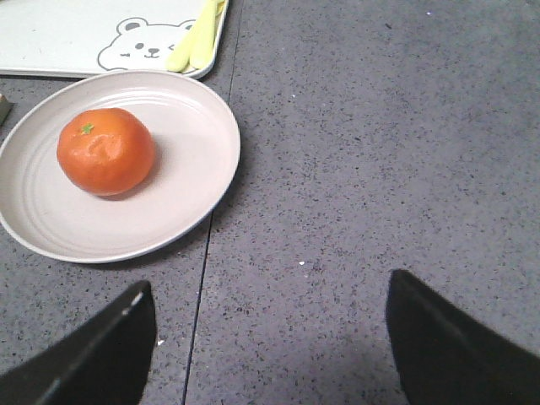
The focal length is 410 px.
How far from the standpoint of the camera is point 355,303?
0.923ft

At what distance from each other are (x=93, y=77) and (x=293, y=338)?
0.300 metres

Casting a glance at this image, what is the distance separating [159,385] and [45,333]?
0.089m

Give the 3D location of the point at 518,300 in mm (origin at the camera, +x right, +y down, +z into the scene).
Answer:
(164, 71, 278)

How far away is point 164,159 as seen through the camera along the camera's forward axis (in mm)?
363

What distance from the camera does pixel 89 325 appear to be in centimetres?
8.9

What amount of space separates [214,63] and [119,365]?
390 millimetres

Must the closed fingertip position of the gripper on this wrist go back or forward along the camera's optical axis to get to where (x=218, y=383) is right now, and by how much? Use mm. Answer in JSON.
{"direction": "forward", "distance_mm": 139}

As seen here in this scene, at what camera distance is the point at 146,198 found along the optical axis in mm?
339

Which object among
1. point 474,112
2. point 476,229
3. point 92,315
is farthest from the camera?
point 474,112

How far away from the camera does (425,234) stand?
12.17 inches

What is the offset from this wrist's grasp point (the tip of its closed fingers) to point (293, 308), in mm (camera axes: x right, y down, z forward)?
(13, 46, 164)

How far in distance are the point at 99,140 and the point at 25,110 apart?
0.536 ft

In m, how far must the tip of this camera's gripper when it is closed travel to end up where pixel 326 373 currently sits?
0.164

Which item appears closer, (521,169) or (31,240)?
(31,240)

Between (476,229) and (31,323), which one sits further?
(476,229)

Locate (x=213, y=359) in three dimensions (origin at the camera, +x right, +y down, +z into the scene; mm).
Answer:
(-38, 106, 265)

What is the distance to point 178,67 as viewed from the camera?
423mm

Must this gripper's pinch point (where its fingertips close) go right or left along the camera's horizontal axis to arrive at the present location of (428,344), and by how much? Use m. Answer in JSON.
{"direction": "right", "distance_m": 0.033}

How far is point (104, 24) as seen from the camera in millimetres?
482

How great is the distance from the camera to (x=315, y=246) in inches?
12.08

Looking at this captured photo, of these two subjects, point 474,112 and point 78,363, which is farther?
point 474,112

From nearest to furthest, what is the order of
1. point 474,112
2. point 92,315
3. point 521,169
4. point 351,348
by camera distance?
point 351,348 < point 92,315 < point 521,169 < point 474,112

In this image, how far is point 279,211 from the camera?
0.327 meters

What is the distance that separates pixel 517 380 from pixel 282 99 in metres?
0.358

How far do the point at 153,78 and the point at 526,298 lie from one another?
0.356m

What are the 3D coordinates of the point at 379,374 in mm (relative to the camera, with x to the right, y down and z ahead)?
(65, 111, 255)
